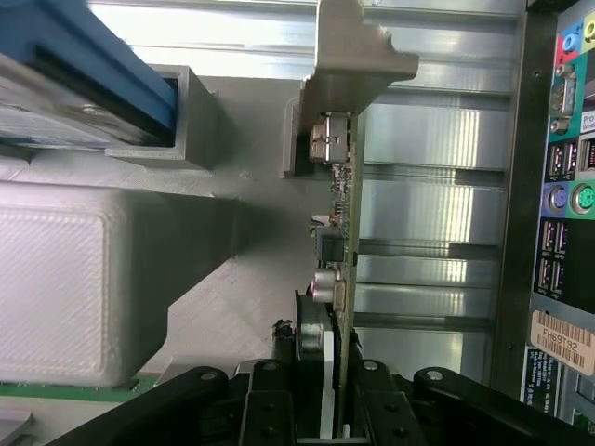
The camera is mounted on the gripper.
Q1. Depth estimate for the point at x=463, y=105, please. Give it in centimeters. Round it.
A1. ~19cm

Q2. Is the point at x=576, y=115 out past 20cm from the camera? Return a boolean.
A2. false

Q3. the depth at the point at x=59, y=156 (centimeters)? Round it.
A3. ~18cm

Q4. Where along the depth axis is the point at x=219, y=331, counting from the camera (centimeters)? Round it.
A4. ~19cm

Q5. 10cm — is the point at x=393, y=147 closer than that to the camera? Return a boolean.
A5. false

